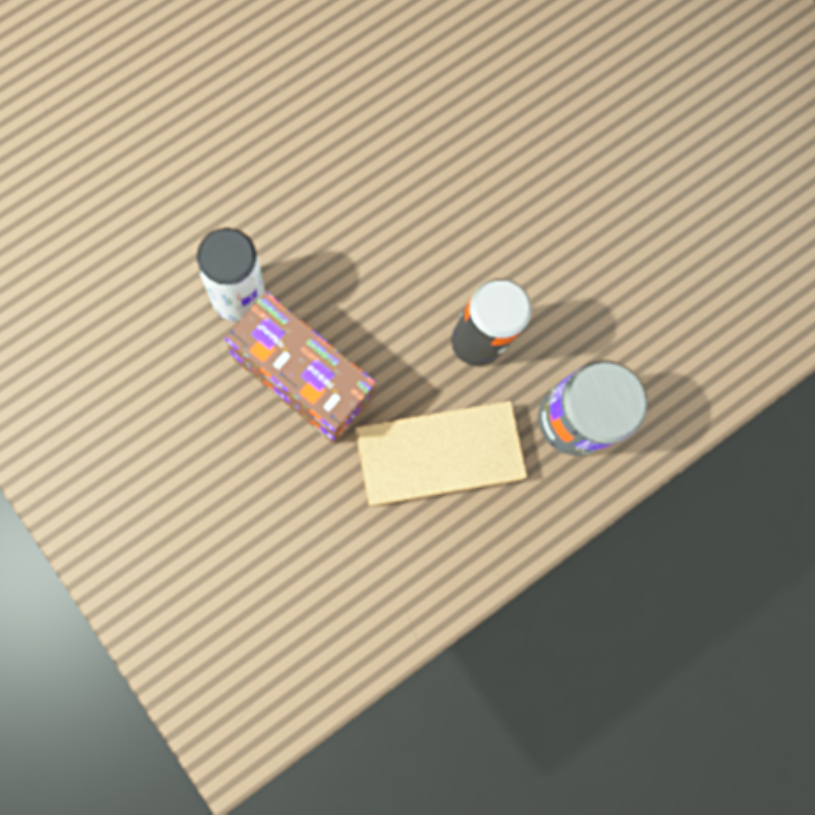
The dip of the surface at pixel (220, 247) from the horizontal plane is 0 degrees.
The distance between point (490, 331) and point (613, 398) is 125 mm.
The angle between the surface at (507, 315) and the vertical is 90 degrees.
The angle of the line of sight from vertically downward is 11 degrees.
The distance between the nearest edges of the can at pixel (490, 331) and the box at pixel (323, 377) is 96 mm.
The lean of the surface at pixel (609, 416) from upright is 90 degrees.
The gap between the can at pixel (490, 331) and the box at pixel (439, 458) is 42 mm.
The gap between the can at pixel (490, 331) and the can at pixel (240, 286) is 190 mm.
